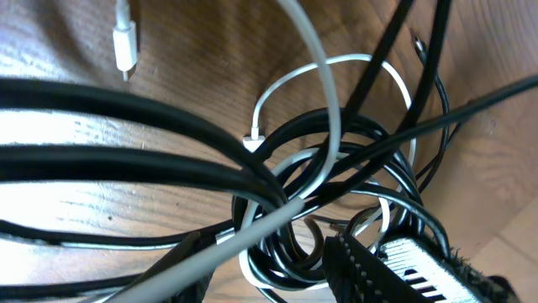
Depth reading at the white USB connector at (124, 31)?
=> 11.3cm
